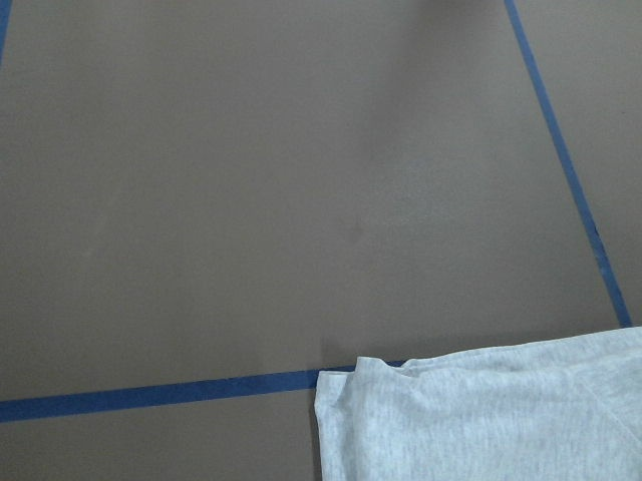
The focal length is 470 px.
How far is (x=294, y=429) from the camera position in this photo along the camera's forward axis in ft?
0.808

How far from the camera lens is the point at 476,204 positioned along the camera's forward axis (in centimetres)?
32.4

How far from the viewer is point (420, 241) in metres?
0.304

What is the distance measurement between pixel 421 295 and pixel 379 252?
0.037 m

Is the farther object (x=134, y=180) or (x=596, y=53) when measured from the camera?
(x=596, y=53)

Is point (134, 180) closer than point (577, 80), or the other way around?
point (134, 180)

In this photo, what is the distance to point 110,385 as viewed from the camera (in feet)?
0.780

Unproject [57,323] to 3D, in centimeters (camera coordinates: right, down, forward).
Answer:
(-13.9, 4.2, 24.5)

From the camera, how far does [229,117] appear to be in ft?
1.030

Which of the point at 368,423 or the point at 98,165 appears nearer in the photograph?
the point at 368,423

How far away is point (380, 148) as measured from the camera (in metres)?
0.327

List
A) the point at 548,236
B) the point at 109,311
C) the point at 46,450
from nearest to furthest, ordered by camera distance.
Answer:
1. the point at 46,450
2. the point at 109,311
3. the point at 548,236

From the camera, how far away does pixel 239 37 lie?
34.3 cm

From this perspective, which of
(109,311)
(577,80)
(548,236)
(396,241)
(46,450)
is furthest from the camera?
(577,80)

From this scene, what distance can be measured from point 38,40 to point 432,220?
0.950 ft

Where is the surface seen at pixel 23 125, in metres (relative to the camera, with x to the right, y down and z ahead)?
(-0.182, -0.072, 0.284)

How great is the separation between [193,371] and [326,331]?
7.6 centimetres

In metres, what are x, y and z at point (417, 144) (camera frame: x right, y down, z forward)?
(0.069, -0.071, 0.334)

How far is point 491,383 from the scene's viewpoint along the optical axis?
0.272m

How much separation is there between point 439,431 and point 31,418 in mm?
208

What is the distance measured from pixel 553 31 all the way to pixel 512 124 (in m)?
0.123

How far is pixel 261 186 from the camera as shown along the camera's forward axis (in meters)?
0.298

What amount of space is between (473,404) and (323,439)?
0.293 feet
